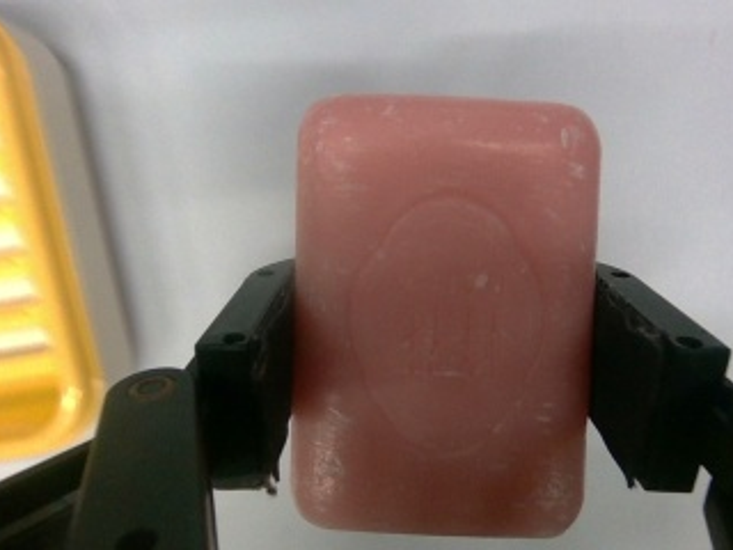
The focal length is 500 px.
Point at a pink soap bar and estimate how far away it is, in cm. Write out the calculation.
Position in the image: (445, 218)
Edge pixels: (297, 310), (590, 321)
Size in the image = sqrt((590 - 297)**2 + (321 - 310)**2) = 293 px
True size ~ 5.1 cm
Depth = focal length * true size / size in the image = 500 * 5.1 / 293 = 8.7 cm
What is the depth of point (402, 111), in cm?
8.3
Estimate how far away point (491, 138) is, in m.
0.08
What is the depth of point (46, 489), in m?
0.06
